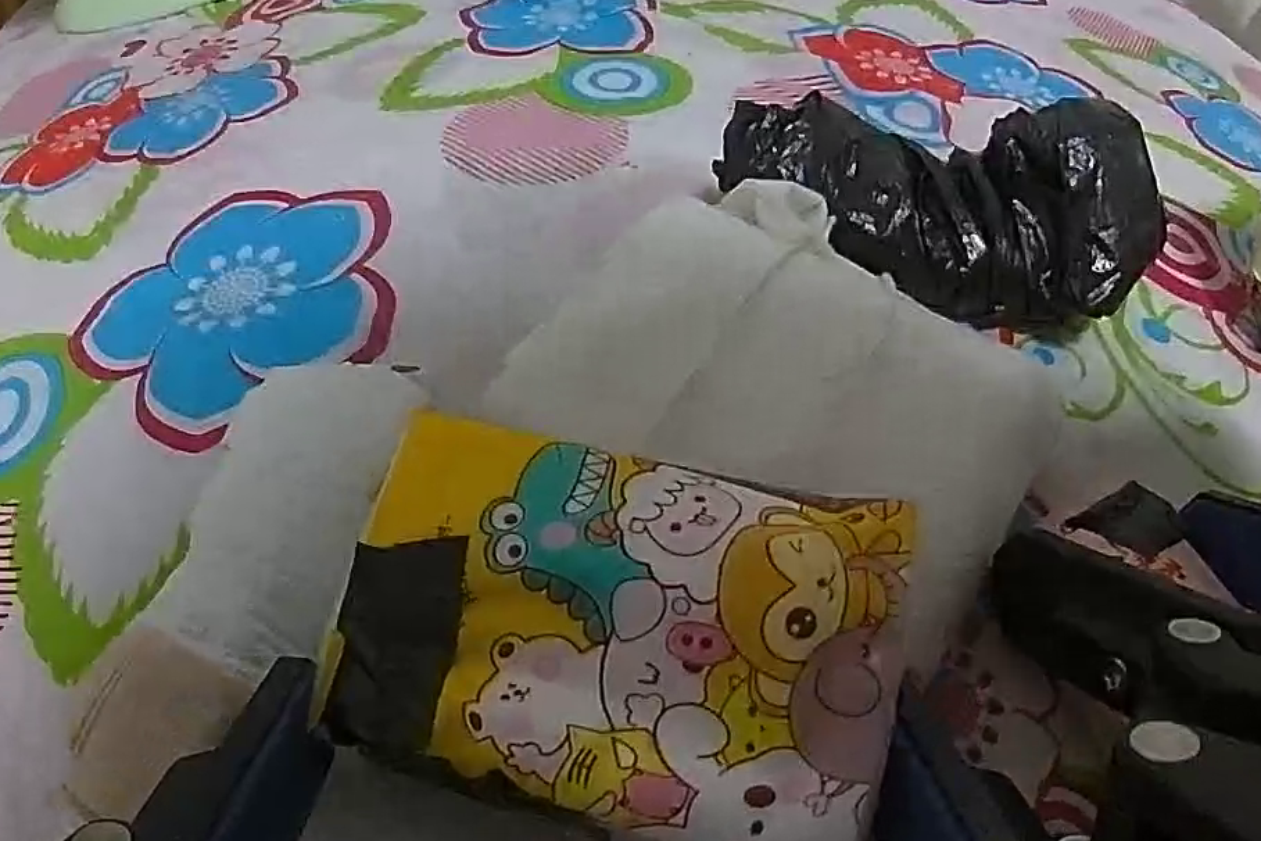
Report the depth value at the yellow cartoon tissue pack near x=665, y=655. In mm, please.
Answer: It's 99 mm away.
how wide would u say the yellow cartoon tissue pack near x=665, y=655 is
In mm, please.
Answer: About 46 mm, judging by the image.
